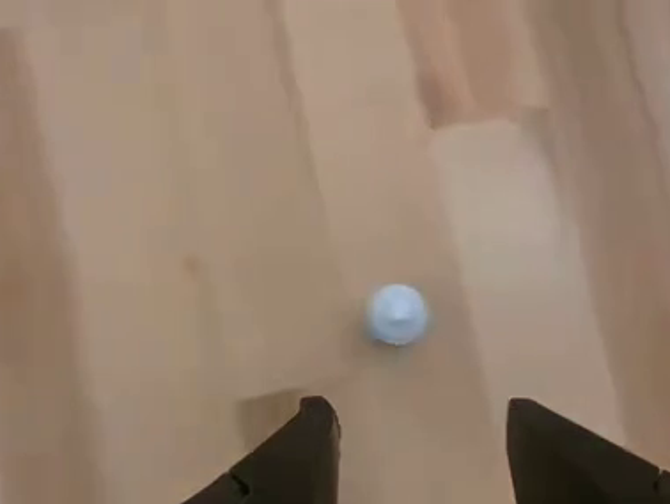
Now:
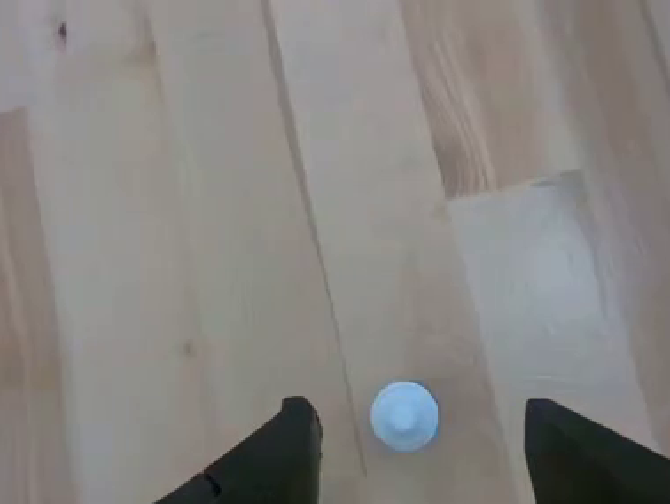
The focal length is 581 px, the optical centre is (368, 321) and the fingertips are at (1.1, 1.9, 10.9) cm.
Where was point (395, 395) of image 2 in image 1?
[392, 295]
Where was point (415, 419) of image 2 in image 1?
[410, 314]
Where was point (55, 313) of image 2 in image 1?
[58, 231]
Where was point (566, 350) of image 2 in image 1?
[532, 269]
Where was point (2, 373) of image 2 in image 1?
[8, 289]
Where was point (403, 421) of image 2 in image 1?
[399, 316]
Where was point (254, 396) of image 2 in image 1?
[256, 308]
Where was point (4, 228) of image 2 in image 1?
[2, 147]
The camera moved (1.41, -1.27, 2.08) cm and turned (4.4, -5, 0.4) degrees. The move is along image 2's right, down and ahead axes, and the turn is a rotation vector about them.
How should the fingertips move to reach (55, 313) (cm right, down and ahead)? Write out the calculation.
Same point in image 1: (58, 231)
Lens distortion: small
Corrected for the turn = (58, 231) rotated by (-4.4, 5, -0.4) degrees = (122, 281)
Parallax in x = 122 - 55 = 67 px
Pixels from centre = 122 - 368 = -246 px
Depth = (focal length * move right - pixels from centre * move ahead) / parallax = (581 * 1.41 - (-246) * 2.08) / 67 = (819.21 - (-511.68)) / 67 = 1330.89 / 67 = 19.9 cm
Right of the camera = (x - centre x) * depth / focal length = (55 - 368) * 19.9 / 581 = -10.7 cm
Down from the camera = (y - centre y) * depth / focal length = (313 - 321) * 19.9 / 581 = -0.3 cm
Offset = (right, down, depth) - fingertips = (-10.7, -0.3, 19.9) - (1.1, 1.9, 10.9) = (-11.8, -2.2, 9.0) cm
Would the fingertips close on that exact spot? no
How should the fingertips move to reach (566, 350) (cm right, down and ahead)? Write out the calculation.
Same point in image 1: (532, 269)
Lens distortion: small
Corrected for the turn = (532, 269) rotated by (-4.4, 5, -0.4) degrees = (587, 312)
Parallax in y = 312 - 350 = -38 px
Pixels from centre = 312 - 321 = -9 px
Depth = (focal length * move down - pixels from centre * move ahead) / parallax = (581 * (-1.27) - (-9) * 2.08) / (-38) = (-737.87 - (-18.72)) / (-38) = -719.15 / (-38) = 18.9 cm
Right of the camera = (x - centre x) * depth / focal length = (566 - 368) * 18.9 / 581 = 6.4 cm
Down from the camera = (y - centre y) * depth / focal length = (350 - 321) * 18.9 / 581 = 0.9 cm
Offset = (right, down, depth) - fingertips = (6.4, 0.9, 18.9) - (1.1, 1.9, 10.9) = (5.3, -1.0, 8.0) cm
Would the fingertips close on that exact spot? no
